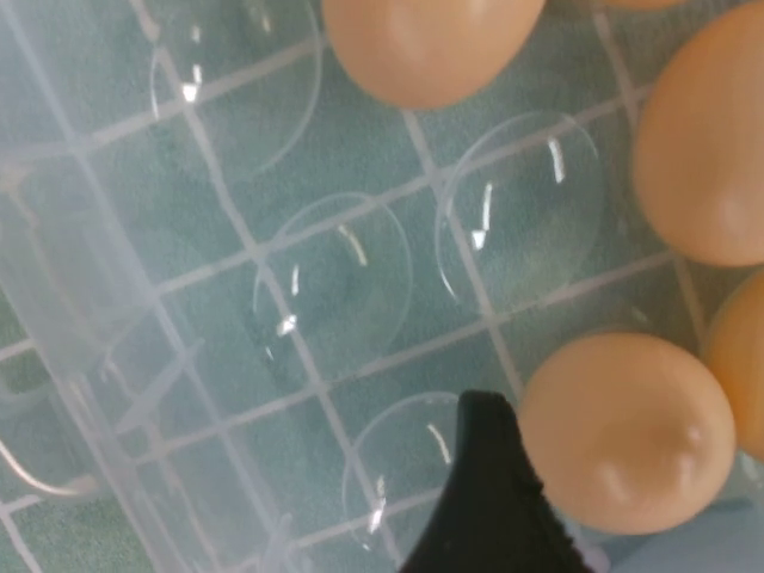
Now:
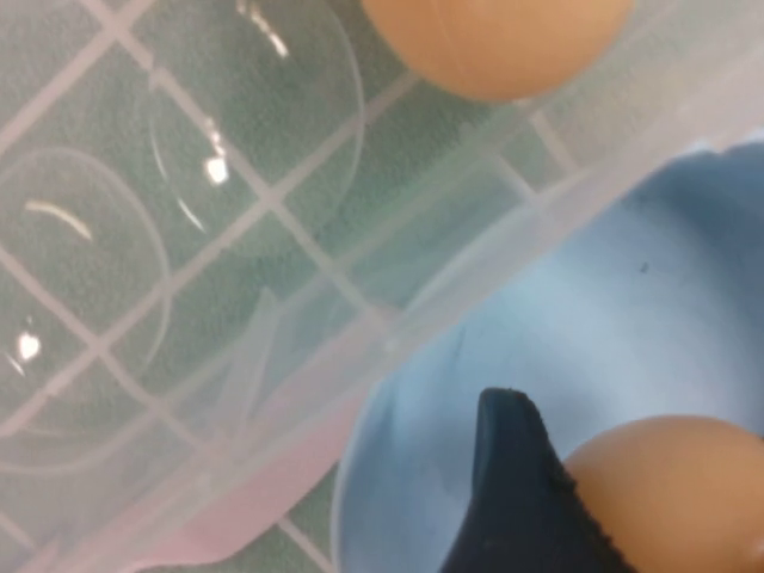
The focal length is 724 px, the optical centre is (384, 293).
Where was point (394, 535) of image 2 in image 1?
out of view
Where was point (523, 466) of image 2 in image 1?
on the gripper
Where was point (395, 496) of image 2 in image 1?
out of view
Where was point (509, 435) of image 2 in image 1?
on the gripper
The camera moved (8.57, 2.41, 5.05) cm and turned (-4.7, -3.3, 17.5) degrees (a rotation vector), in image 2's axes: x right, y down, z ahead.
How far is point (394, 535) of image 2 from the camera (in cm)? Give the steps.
In image 1: out of view, so can't triangulate
Depth: about 13.9 cm
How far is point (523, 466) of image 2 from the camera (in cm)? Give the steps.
In image 1: it moves with the camera, so can't triangulate
Depth: about 8.8 cm
